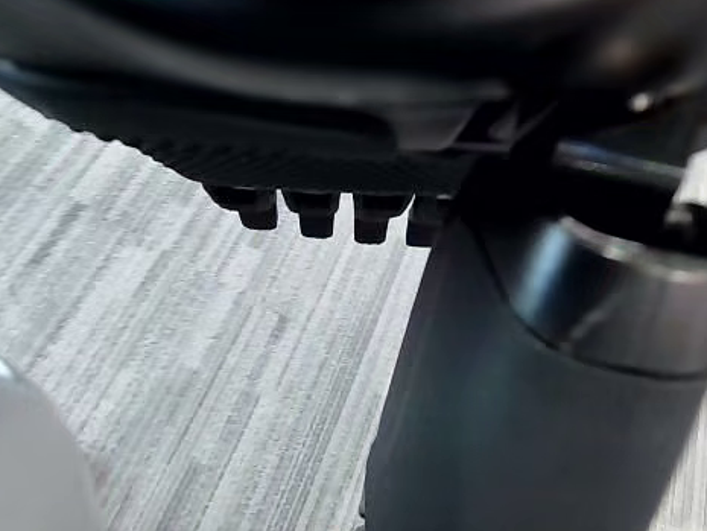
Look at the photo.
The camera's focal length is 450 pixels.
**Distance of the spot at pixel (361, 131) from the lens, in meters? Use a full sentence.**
Looking through the camera, the spot at pixel (361, 131) is about 0.049 m away.

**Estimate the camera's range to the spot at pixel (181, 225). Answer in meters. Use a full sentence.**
The distance from the camera to the spot at pixel (181, 225) is 0.582 m.

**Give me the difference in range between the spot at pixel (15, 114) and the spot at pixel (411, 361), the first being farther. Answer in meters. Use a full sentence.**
The spot at pixel (15, 114) is farther from the camera than the spot at pixel (411, 361) by 0.479 m.

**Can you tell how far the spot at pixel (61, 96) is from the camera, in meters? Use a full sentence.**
The range from the camera to the spot at pixel (61, 96) is 0.048 m.

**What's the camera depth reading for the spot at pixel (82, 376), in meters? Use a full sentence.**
The spot at pixel (82, 376) has a depth from the camera of 0.496 m.

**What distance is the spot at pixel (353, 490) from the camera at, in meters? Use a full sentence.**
The camera sees the spot at pixel (353, 490) at a depth of 0.577 m.

